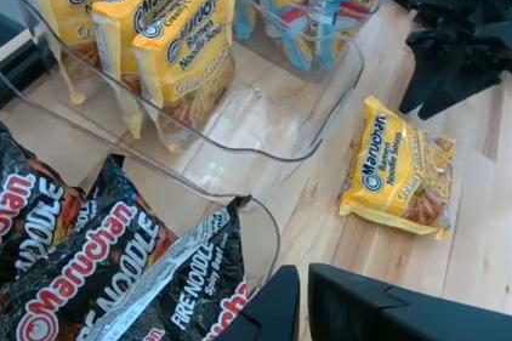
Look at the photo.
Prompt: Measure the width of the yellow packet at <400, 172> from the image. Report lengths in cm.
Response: approximately 10.8 centimeters

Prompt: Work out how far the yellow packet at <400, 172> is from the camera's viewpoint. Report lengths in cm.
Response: approximately 41.4 centimeters

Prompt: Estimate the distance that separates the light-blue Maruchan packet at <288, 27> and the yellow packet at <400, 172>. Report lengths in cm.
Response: approximately 20.9 centimeters

